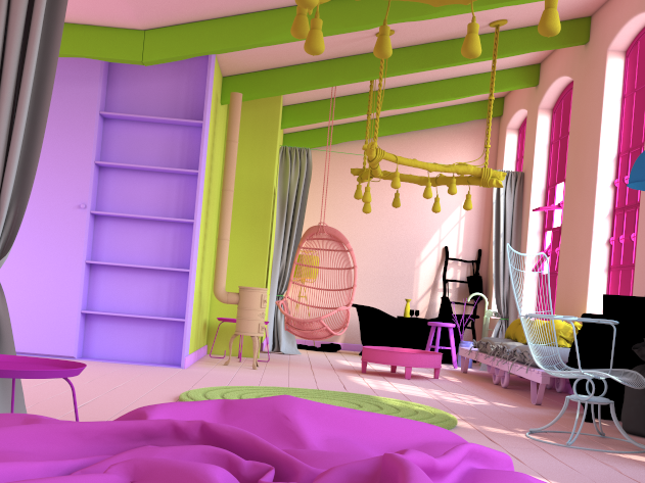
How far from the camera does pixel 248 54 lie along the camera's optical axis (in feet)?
30.2

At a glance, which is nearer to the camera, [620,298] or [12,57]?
[12,57]

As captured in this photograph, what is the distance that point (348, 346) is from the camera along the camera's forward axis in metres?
14.0

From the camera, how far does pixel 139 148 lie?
8819mm

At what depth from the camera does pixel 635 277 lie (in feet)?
26.3

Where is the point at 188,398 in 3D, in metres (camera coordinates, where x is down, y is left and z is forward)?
(1.03, 0.87, 5.88)

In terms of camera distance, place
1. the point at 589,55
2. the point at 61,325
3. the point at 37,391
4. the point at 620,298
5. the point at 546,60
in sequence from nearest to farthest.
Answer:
1. the point at 37,391
2. the point at 620,298
3. the point at 61,325
4. the point at 589,55
5. the point at 546,60

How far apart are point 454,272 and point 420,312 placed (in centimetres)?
83

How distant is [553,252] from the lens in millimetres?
11385

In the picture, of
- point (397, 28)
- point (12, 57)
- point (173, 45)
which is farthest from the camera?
point (397, 28)

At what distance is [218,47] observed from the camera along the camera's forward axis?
25.8 ft

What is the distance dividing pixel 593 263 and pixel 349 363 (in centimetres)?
338

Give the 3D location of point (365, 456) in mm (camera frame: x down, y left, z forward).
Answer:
(510, -102, 2125)

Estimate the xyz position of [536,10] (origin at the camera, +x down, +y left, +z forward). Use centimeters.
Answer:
(-238, -220, 945)

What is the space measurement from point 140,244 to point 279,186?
146 inches

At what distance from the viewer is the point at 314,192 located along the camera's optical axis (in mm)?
14104

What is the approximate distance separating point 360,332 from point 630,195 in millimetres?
5101

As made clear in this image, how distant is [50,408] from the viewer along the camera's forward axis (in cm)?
521

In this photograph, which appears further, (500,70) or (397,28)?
(500,70)

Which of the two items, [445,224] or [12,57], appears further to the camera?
[445,224]

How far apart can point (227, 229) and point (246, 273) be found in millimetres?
1502

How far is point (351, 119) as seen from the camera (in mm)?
13794

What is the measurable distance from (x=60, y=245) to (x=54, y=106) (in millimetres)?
1305
